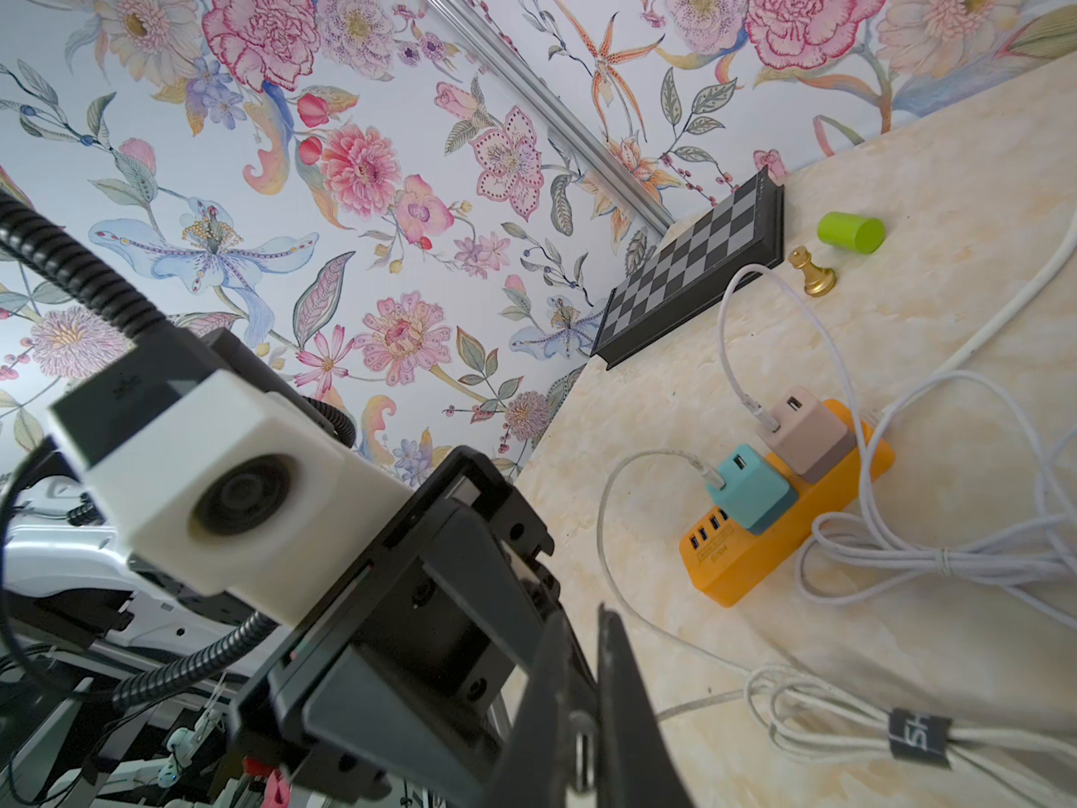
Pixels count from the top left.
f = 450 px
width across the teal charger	5 cm
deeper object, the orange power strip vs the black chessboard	the black chessboard
